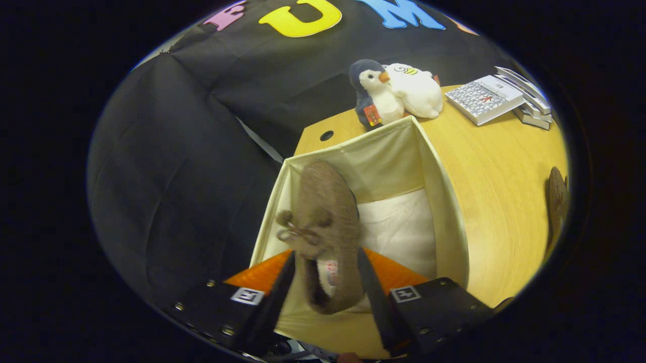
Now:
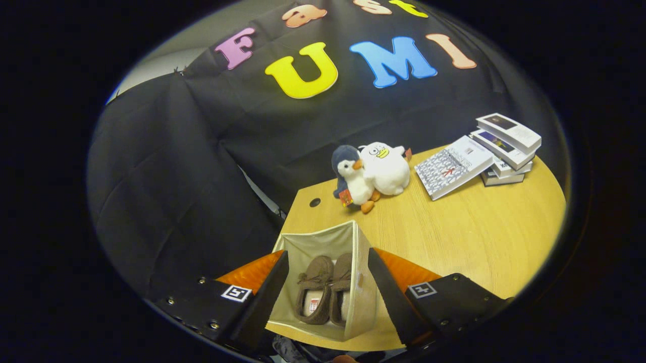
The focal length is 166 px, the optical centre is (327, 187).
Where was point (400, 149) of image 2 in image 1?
[428, 73]
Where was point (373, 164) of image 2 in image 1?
[401, 80]
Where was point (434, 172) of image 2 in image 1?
[471, 98]
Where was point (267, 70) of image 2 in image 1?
[261, 20]
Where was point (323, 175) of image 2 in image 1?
[334, 109]
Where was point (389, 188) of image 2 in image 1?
[424, 108]
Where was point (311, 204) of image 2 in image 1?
[322, 138]
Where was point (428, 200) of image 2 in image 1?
[472, 126]
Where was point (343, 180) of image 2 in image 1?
[366, 94]
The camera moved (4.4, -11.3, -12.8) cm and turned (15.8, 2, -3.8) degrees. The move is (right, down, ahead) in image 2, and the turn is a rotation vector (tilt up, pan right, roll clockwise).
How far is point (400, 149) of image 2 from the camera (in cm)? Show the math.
Same point in image 1: (428, 73)
Lens distortion: too large to triangulate
Estimated depth ≈ 51.7 cm
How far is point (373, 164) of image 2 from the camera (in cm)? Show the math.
Same point in image 1: (401, 80)
Lens distortion: too large to triangulate
Estimated depth ≈ 48.4 cm
